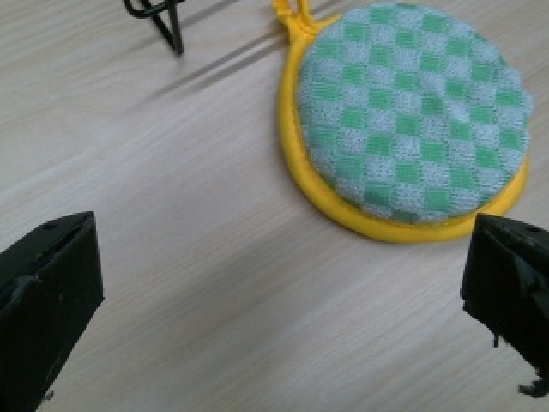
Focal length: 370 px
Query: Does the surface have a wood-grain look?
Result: Yes, the surface has a visible wood-grain look.
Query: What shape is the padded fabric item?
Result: The padded fabric item is round.
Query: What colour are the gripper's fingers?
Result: Black
Query: Checking: how far is the spot near column 174, row 33 from my camera right now in cm? Roughly is fine. Write numbers in words.
Result: seventeen centimetres
